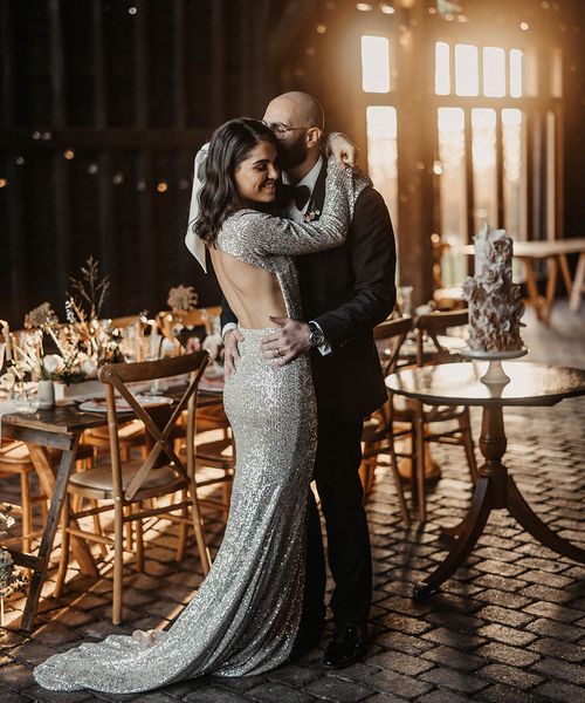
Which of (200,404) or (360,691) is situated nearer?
(360,691)

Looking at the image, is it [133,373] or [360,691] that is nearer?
[360,691]

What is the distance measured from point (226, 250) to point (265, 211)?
0.90 ft

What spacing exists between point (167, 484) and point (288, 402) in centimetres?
115

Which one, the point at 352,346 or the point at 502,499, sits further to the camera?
the point at 502,499

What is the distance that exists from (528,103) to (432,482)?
389 inches

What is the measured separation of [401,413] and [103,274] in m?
3.80

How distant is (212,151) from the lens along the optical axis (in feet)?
12.2

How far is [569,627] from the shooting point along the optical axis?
4.31 m

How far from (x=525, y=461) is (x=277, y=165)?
368 cm

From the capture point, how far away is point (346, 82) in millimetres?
11680

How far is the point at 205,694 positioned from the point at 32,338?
212cm

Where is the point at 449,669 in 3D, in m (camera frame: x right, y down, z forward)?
(0.55, 1.11, 3.95)

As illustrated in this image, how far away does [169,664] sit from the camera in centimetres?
385

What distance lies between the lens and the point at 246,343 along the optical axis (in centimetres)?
390

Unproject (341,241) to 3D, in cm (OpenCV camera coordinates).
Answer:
(17, -37, 384)

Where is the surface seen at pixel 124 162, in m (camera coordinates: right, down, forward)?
(-1.37, -1.54, 9.21)

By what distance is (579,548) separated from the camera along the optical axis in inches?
195

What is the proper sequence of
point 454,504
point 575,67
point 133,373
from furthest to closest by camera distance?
1. point 575,67
2. point 454,504
3. point 133,373

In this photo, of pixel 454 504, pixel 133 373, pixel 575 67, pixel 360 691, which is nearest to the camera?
pixel 360 691

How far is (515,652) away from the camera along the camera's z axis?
4.09 meters

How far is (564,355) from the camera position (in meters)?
10.7

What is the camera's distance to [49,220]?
344 inches
